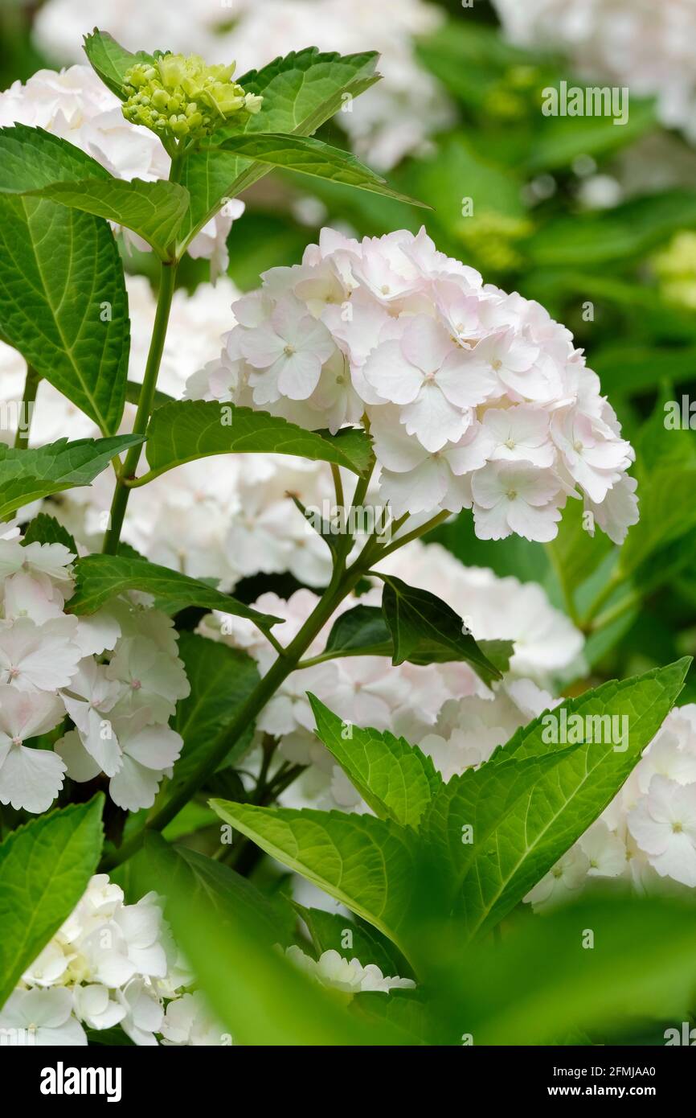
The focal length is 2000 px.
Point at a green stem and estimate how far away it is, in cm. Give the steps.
Location: (247, 710)
Edge pixels: (106, 869), (361, 558)
Size in pixels = √((361 − 106)² + (869 − 558)²) = 402 px
Physical size ≈ 15.4 cm
Depth = focal length × physical size / size in pixels = 2000 × 15.4 / 402 = 76.6 cm
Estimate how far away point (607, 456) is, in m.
0.725
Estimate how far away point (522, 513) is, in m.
0.708
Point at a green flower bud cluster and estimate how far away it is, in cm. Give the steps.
Location: (183, 95)
Edge pixels: (126, 92), (260, 100)
Size in pixels = √((260 − 126)² + (100 − 92)²) = 134 px
Physical size ≈ 4.7 cm
Depth = focal length × physical size / size in pixels = 2000 × 4.7 / 134 = 70.1 cm
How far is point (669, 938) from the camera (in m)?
0.498
